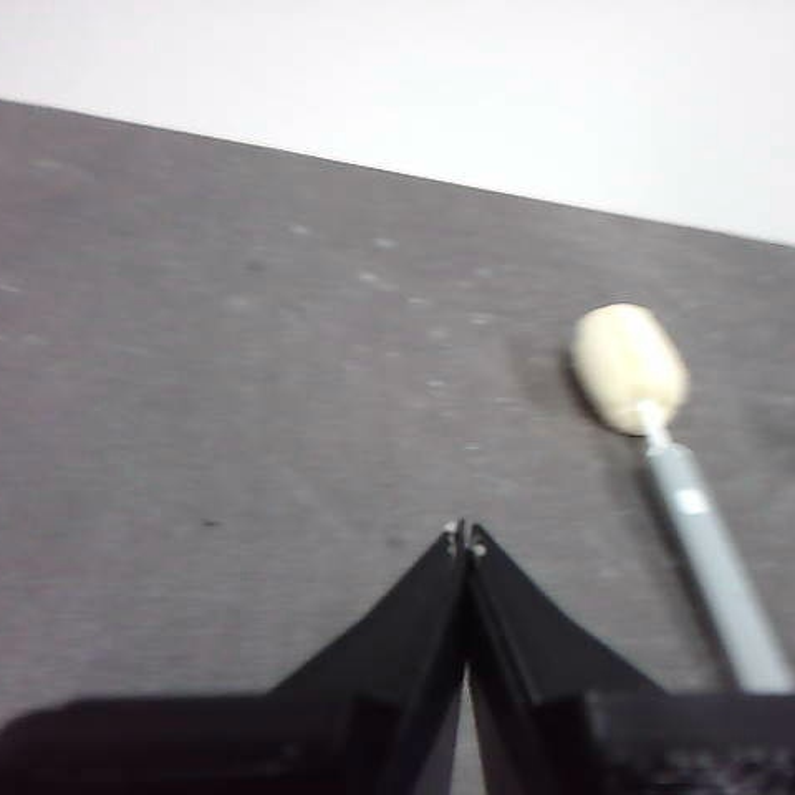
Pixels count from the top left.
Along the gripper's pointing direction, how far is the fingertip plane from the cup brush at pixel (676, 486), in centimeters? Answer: 21.1
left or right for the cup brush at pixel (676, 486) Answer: right
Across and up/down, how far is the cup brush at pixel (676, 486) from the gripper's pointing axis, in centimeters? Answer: right: 10.2 / down: 9.5
